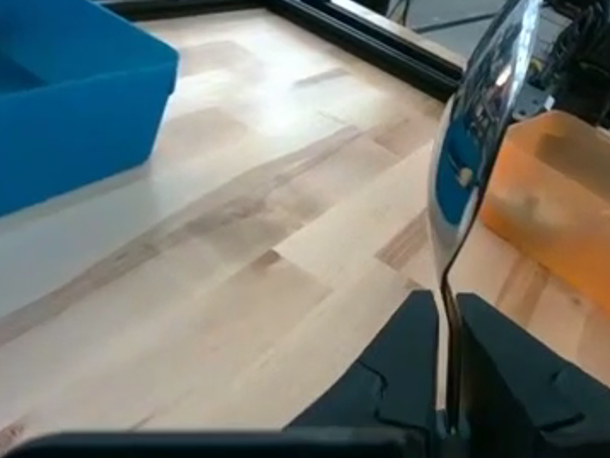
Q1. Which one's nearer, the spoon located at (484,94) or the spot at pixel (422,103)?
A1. It's the spoon located at (484,94).

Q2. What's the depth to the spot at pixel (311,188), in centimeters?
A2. Maybe 37.4 cm.

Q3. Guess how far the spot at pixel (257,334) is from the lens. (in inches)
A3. Looks like 10.5 in.

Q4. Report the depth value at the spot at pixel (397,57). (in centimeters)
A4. Roughly 57.6 cm.

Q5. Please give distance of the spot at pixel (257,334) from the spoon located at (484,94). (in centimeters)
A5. ~19.8 cm

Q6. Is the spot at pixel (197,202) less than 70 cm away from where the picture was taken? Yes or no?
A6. yes

